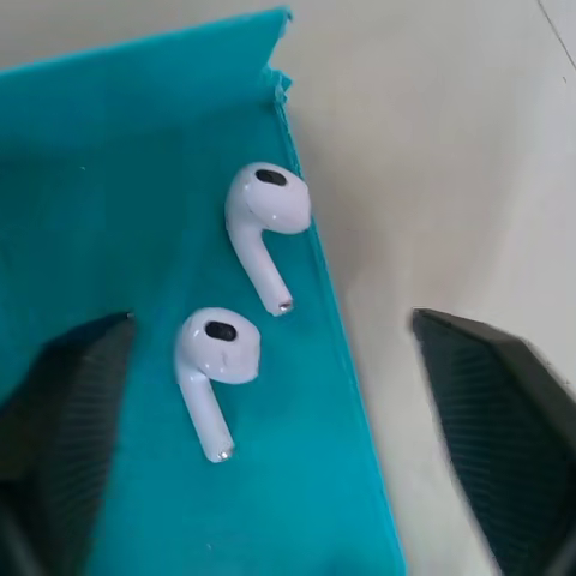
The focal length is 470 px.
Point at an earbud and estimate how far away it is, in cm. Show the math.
Location: (268, 198)
Opposite edges: (268, 163), (268, 310)
Size in the image = 310 − 163 = 147 px
Real size ≈ 3.4 cm
Distance from the camera = focal length × real size ÷ size in the image = 470 × 3.4 ÷ 147 = 10.9 cm
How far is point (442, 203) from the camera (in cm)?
13.2
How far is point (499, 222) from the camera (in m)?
0.133
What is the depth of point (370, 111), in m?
0.131
